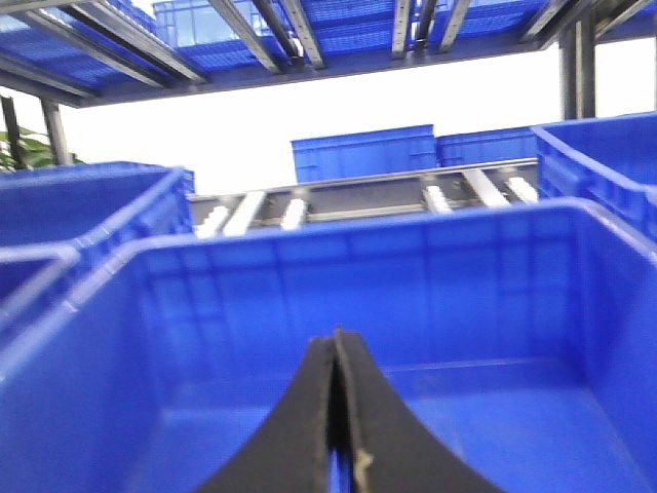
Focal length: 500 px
larger camera distance the surface at x=467, y=296 or the surface at x=394, y=198: the surface at x=394, y=198
depth of the surface at x=513, y=325: 48.9 centimetres
the surface at x=455, y=176/the surface at x=398, y=349 farther from lens: the surface at x=455, y=176
true distance the surface at x=455, y=176 to the surface at x=492, y=241: 70.4 centimetres
